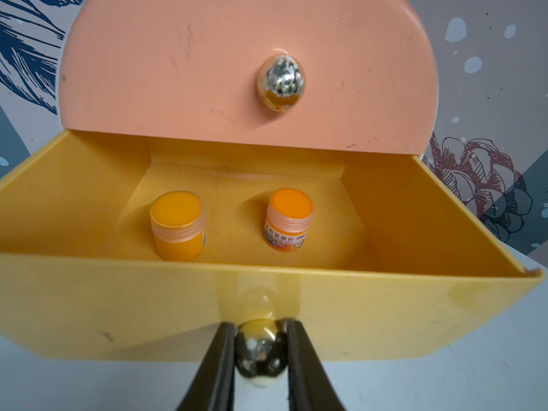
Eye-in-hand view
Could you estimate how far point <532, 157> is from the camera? 15.4 in.
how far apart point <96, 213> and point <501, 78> 22.3 in.
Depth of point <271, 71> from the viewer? 4.1 in.
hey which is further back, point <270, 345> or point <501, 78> Point <501, 78>.
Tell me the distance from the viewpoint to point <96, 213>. 5.8 in.
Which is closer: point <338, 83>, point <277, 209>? Point <338, 83>.
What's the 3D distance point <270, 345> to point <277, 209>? 3.8 in.
